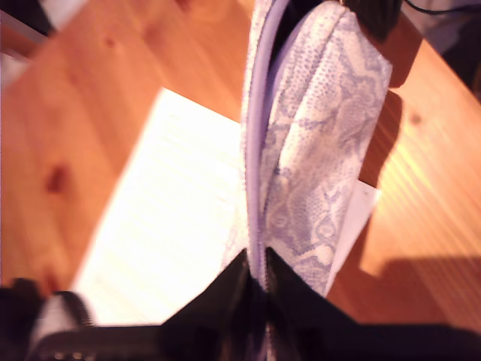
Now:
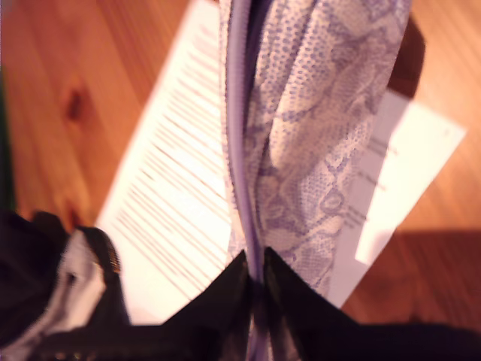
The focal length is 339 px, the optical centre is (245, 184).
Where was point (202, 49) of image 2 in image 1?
[168, 129]
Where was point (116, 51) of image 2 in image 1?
[94, 131]
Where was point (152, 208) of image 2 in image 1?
[126, 270]
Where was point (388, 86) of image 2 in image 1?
hidden
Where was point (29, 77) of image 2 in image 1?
[14, 154]
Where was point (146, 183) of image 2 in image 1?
[120, 247]
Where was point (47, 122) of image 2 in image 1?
[29, 195]
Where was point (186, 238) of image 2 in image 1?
[156, 296]
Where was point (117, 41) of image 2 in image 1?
[95, 123]
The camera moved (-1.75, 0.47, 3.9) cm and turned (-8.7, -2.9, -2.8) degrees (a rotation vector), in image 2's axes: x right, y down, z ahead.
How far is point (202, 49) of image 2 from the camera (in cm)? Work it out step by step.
Same point in image 1: (168, 129)
Lens distortion: small
With the camera's turn undone = (168, 129) rotated by (8.7, 2.9, 2.8) degrees = (187, 72)
Parallax in y = 72 - 49 = 23 px
Pixels from centre = 72 - 184 = -112 px
Depth = (focal length * move down - pixels from centre * move ahead) / parallax = (339 * 0.47 - (-112) * 3.9) / 23 = (159.33 - (-436.8)) / 23 = 596.13 / 23 = 25.9 cm
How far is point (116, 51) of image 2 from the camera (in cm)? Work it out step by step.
Same point in image 1: (94, 131)
Lens distortion: small
With the camera's turn undone = (94, 131) rotated by (8.7, 2.9, 2.8) degrees = (113, 71)
Parallax in y = 71 - 51 = 20 px
Pixels from centre = 71 - 184 = -113 px
Depth = (focal length * move down - pixels from centre * move ahead) / parallax = (339 * 0.47 - (-113) * 3.9) / 20 = (159.33 - (-440.7)) / 20 = 600.03 / 20 = 30.0 cm
